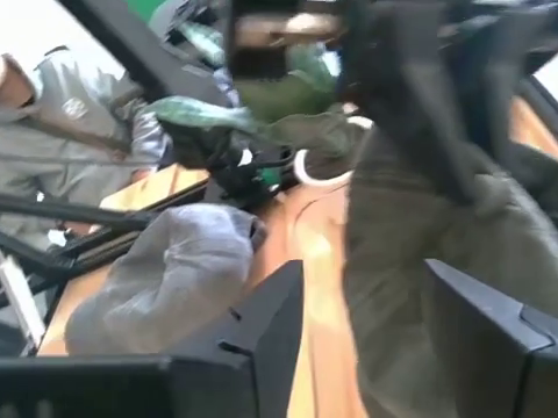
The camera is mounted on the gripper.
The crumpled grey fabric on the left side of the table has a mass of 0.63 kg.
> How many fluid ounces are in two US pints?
Two US pints contain 32 US fluid ounces.
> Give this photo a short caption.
Gripper above crumpled grey fabric on a table
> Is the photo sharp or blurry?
The photo is blurry, especially toward the top.
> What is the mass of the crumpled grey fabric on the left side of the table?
Its mass is 0.63 kg.
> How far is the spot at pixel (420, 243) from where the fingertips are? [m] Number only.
0.08
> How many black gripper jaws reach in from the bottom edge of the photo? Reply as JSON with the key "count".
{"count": 2}
